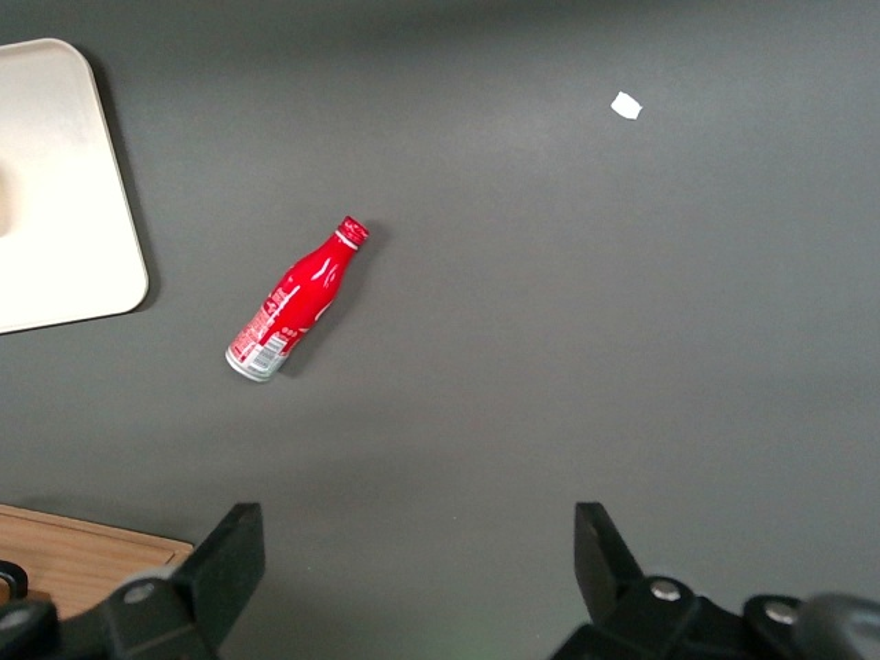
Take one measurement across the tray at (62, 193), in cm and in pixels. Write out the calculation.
Actual size ≈ 27.2 cm
Edges: (74, 48), (74, 321)
Size in pixels = 321 - 48 = 273 px
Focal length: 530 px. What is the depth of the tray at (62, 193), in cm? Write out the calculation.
Distance from the camera = focal length · actual size / size in pixels = 530 · 27.2 / 273 = 52.8 cm
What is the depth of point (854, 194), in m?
0.547
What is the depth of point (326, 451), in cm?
58.4
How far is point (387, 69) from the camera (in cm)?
52.8
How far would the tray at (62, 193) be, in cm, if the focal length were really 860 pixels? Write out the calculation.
Distance from the camera = focal length · actual size / size in pixels = 860 · 27.2 / 273 = 85.7 cm
